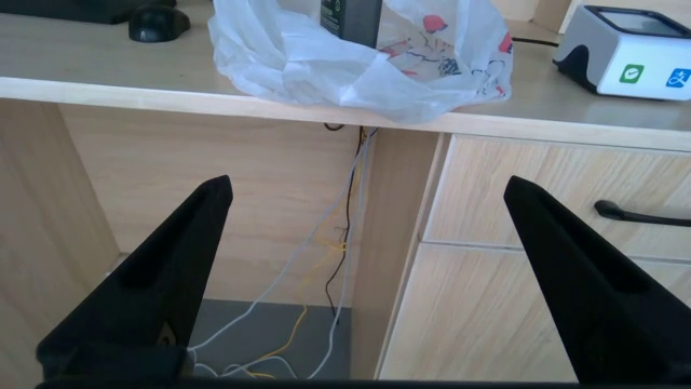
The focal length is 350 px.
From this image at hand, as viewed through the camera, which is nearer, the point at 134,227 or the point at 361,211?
the point at 361,211

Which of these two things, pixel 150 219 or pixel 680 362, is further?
pixel 150 219

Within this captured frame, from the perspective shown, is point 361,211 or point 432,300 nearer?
point 432,300

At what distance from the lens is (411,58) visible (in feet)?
1.220

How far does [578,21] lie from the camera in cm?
39.3

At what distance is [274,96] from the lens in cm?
28.7

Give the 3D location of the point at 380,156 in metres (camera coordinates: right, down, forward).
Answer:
(0.079, -0.091, 0.698)

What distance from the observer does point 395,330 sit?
498 mm

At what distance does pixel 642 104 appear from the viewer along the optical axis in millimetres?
343

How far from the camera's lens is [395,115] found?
0.231 meters

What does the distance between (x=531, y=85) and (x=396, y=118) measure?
20.8cm

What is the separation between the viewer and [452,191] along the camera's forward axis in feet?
1.160

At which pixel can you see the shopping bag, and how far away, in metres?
[357,59], 0.200 metres

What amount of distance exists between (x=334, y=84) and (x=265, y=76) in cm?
8.8

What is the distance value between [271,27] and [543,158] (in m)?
0.264

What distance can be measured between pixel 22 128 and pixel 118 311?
891 mm

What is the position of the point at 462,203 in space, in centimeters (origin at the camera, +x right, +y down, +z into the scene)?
(12.6, 0.2, 36.4)

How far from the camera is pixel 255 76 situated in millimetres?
282
